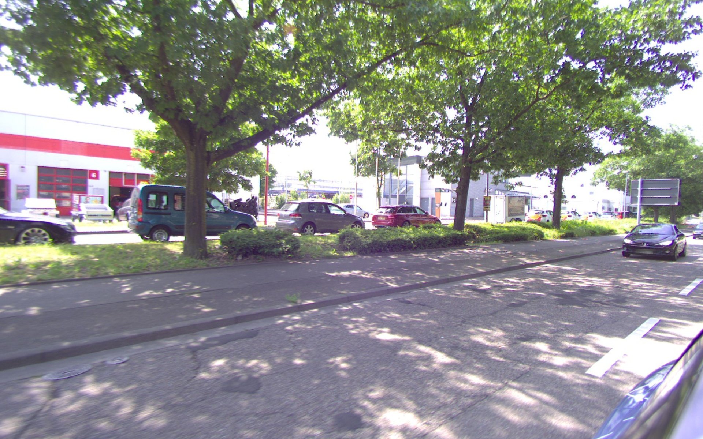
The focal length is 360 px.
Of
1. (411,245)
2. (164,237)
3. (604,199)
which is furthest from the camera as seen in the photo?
(604,199)

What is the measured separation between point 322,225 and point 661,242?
506 inches

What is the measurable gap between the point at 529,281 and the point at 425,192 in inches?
1580

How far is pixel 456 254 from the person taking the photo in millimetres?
11801

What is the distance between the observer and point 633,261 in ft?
41.8

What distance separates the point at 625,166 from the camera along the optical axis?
48006mm

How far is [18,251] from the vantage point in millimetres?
7933

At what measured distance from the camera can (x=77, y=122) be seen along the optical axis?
2768 centimetres

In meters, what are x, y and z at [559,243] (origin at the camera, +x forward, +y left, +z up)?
(17.65, -10.34, -1.30)

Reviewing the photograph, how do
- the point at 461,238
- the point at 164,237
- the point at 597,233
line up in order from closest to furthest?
the point at 164,237, the point at 461,238, the point at 597,233

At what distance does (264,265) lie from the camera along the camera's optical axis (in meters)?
8.28

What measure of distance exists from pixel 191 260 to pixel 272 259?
5.99 ft

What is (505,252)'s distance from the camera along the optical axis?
1292cm

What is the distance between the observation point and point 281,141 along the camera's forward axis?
10.2 m

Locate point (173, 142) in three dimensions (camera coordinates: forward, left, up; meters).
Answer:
(9.20, 4.38, 1.79)

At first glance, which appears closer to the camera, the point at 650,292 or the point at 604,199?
the point at 650,292

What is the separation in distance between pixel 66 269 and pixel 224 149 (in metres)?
4.11

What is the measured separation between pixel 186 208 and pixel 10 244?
13.1 feet

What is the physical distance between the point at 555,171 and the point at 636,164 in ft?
84.4

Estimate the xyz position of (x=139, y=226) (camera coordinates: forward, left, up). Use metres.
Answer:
(10.45, 5.96, -0.30)

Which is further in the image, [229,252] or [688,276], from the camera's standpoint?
[688,276]

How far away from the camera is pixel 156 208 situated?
10.8m

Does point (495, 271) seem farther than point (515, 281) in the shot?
Yes
